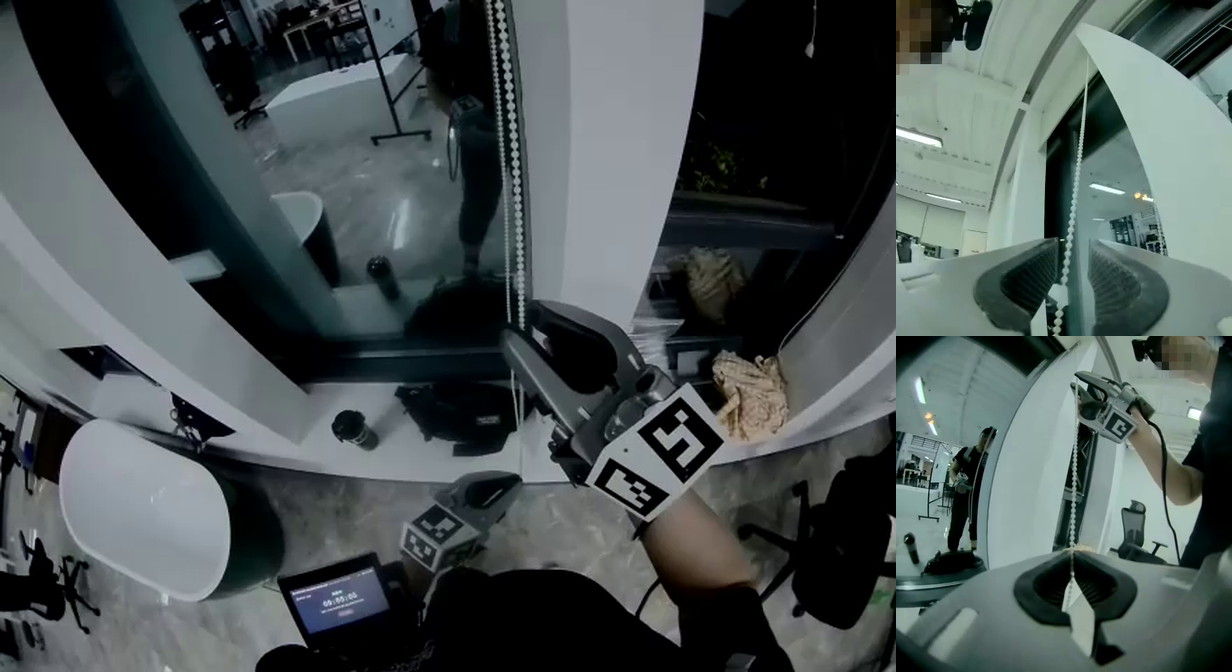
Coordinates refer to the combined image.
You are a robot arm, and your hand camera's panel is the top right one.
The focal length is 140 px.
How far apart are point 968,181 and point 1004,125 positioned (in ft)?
7.945

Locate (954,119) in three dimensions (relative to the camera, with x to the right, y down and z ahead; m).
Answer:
(-1.520, -0.672, 1.572)

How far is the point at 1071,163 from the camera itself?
1161mm

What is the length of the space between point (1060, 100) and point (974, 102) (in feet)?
3.964

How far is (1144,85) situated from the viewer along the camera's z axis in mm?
124

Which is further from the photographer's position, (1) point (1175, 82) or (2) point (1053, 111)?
(2) point (1053, 111)

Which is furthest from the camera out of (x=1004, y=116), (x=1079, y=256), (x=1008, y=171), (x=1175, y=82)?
(x=1008, y=171)

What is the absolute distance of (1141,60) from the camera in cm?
13.4

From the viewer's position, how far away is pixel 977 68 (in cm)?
109.0

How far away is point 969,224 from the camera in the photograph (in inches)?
168.93

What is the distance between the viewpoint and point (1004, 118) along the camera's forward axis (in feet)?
5.414

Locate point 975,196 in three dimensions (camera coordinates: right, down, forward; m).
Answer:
(-2.639, 0.814, 3.626)

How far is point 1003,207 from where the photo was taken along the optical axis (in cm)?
216.6

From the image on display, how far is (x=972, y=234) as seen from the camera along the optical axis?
4077 mm

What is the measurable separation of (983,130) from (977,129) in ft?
0.313

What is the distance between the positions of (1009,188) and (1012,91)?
153.9 cm

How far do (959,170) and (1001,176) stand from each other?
1136mm

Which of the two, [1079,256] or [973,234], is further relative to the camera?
[973,234]

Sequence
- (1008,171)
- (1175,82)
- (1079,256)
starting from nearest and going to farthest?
(1175,82) → (1079,256) → (1008,171)

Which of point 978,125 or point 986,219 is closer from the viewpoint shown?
point 978,125

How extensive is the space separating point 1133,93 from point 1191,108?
0.256 ft

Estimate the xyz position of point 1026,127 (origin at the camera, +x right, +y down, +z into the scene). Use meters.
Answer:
(-0.312, -0.333, 1.096)

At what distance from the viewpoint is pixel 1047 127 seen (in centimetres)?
101.7
